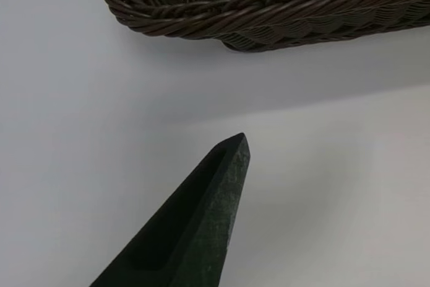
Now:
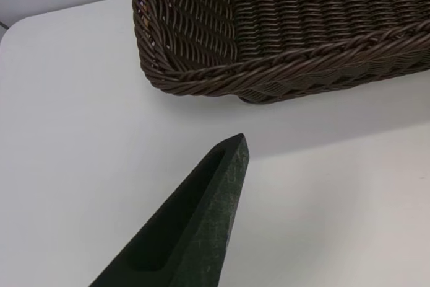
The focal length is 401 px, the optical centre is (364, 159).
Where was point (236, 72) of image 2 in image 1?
[221, 11]
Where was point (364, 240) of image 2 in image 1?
[361, 211]
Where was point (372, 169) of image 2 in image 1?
[373, 133]
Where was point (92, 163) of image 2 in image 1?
[52, 111]
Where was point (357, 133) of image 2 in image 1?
[357, 91]
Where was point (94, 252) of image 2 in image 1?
[56, 212]
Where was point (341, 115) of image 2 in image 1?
[340, 70]
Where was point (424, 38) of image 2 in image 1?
out of view
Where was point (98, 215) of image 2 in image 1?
[60, 170]
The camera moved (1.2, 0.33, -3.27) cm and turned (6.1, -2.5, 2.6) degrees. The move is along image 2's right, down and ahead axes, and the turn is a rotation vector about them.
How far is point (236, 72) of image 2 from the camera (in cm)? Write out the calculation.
Match in image 1: (221, 11)
Lens distortion: small
Corrected for the turn = (221, 11) rotated by (-6.1, 2.5, -2.6) degrees = (239, 65)
Shift in y = 65 - 72 = -7 px, too small to triangulate
Depth by eye ~ 24.9 cm
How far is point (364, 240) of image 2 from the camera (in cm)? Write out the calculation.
Match in image 1: (361, 211)
Lens distortion: small
Corrected for the turn = (361, 211) rotated by (-6.1, 2.5, -2.6) degrees = (382, 255)
Shift in x = 382 - 364 = 18 px
Pixels from centre = 382 - 364 = 18 px
Depth = (focal length * move right - pixels from centre * move ahead) / shift = (401 * 1.2 - 18 * (-3.27)) / 18 = (481.2 - (-58.86)) / 18 = 540.06 / 18 = 30.0 cm
